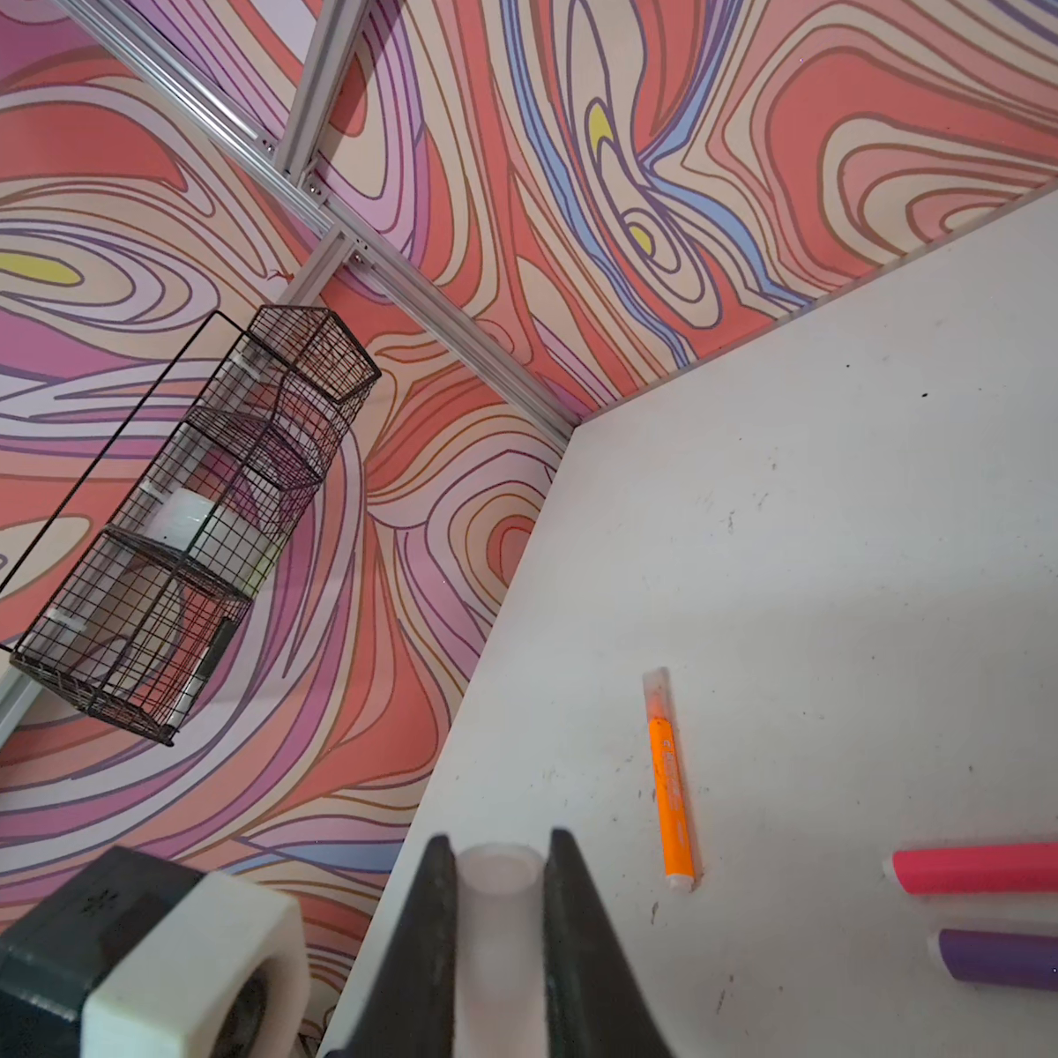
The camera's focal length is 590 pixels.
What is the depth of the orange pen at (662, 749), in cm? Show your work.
Actual size ≈ 13.4 cm
Endpoints: (651, 671), (683, 890)
Apparent size = √((683 - 651)² + (890 - 671)²) = 221 px
Distance = focal length × actual size / apparent size = 590 × 13.4 / 221 = 35.8 cm
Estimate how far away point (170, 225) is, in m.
0.640
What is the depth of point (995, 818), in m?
0.242
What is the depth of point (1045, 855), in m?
0.216
